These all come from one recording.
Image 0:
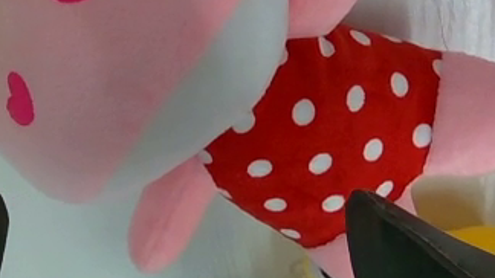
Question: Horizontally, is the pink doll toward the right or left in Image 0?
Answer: Left

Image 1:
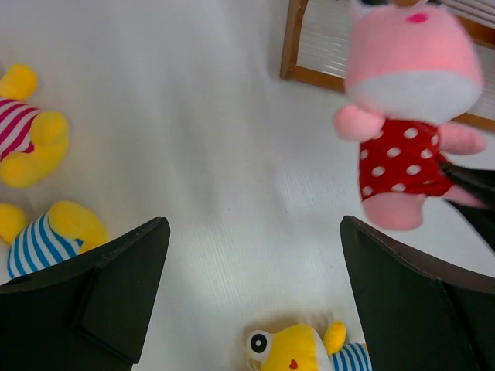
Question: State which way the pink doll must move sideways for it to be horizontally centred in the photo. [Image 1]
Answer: Left

